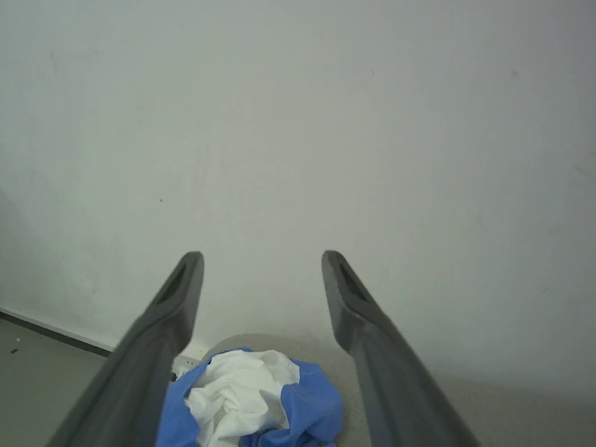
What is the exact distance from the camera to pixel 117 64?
1.898 ft

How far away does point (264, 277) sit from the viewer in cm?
66.6

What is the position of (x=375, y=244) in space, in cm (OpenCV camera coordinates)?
(14.0, 3.9, 56.9)

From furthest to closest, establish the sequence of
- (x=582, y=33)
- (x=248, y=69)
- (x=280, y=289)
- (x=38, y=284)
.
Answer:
1. (x=38, y=284)
2. (x=280, y=289)
3. (x=248, y=69)
4. (x=582, y=33)

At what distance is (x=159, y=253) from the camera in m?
0.729

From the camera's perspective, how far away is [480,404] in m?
0.435

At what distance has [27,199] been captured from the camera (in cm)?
80.6

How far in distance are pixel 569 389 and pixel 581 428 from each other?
0.653 ft

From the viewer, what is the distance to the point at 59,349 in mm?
1005

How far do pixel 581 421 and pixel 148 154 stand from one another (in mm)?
837

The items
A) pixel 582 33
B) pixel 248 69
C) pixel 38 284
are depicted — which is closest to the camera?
pixel 582 33

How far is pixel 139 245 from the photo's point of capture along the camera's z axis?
0.738 metres

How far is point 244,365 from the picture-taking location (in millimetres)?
408

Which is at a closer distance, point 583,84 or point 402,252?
point 583,84

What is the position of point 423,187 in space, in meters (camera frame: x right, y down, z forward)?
(0.201, -0.059, 0.510)

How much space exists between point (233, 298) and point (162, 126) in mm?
407

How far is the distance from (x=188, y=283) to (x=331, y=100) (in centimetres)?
47.6

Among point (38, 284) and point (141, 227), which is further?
point (38, 284)

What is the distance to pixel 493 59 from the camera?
0.423 meters

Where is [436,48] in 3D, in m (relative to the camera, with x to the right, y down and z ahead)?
(0.196, -0.247, 0.436)

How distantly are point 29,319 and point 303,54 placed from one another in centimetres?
129.1

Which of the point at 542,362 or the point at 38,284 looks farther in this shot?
the point at 38,284

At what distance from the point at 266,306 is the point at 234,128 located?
0.387 metres
